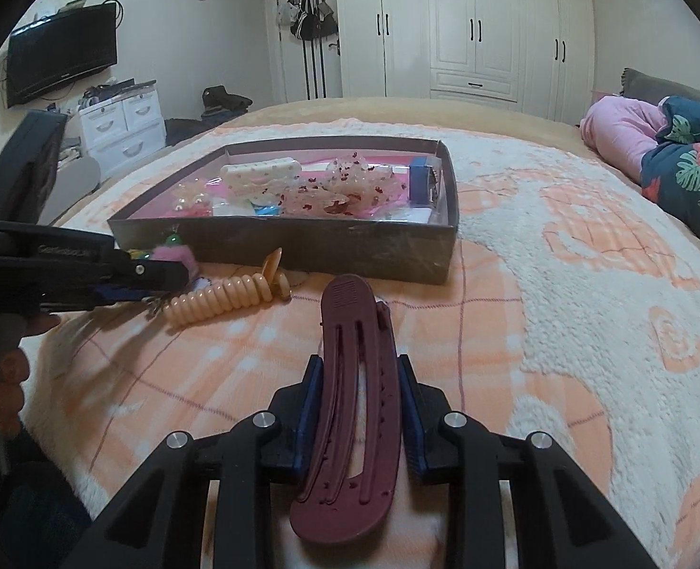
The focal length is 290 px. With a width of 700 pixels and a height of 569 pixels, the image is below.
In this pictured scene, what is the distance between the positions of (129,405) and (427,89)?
111.00 inches

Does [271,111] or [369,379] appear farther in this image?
[271,111]

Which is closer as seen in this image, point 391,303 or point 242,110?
point 391,303

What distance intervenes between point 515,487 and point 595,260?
20.7 centimetres

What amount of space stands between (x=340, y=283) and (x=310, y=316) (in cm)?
3.4

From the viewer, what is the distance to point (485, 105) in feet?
6.72

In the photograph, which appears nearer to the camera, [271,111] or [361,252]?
[361,252]

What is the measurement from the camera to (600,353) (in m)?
0.11

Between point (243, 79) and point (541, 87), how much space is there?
9.431 feet

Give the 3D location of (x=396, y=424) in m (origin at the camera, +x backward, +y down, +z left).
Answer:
(-0.088, 0.046, -0.015)

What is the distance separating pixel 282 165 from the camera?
0.26m

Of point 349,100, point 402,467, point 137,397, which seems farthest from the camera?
point 349,100

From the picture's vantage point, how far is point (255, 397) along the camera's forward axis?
0.11 m

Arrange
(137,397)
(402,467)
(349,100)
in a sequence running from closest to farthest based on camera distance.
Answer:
1. (402,467)
2. (137,397)
3. (349,100)

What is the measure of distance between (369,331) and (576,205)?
0.31m

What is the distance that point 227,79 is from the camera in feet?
6.90

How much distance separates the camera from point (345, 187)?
0.21m

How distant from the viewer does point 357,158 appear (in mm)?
249

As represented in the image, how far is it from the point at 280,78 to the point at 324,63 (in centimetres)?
59.2

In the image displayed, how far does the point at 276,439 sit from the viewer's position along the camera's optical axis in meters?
0.07

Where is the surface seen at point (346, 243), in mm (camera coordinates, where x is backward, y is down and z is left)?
(-165, -24, 2)

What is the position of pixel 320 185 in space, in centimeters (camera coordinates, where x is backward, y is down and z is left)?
(-22.8, -8.1, 2.4)

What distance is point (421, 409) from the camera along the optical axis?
81mm
